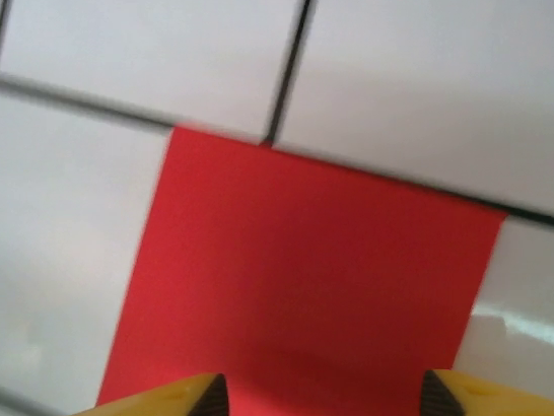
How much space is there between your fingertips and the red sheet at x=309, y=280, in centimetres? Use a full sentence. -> Right now, the red sheet at x=309, y=280 is 3.0 cm from the gripper tips.
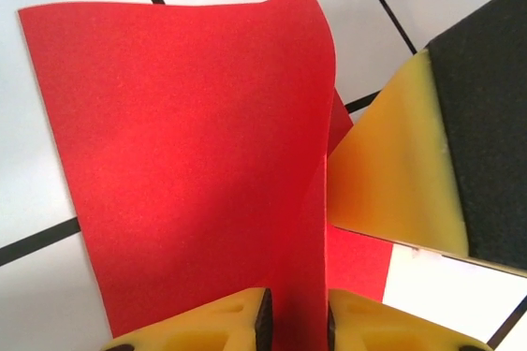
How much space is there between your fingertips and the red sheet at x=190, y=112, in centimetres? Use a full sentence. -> Right now, the red sheet at x=190, y=112 is 6.5 cm from the gripper tips.
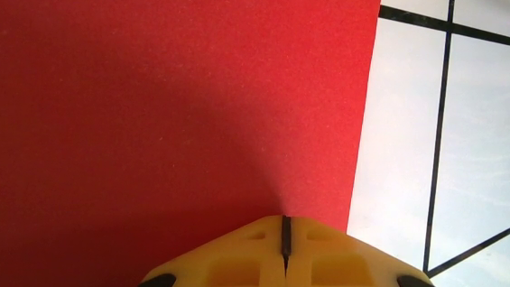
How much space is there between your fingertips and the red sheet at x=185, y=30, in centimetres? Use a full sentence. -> Right now, the red sheet at x=185, y=30 is 5.7 cm from the gripper tips.
